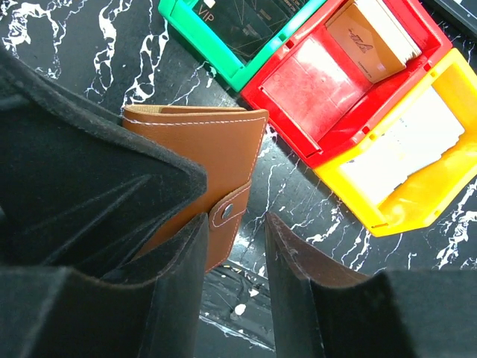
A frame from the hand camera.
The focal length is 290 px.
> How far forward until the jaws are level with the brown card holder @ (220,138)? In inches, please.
0.7in
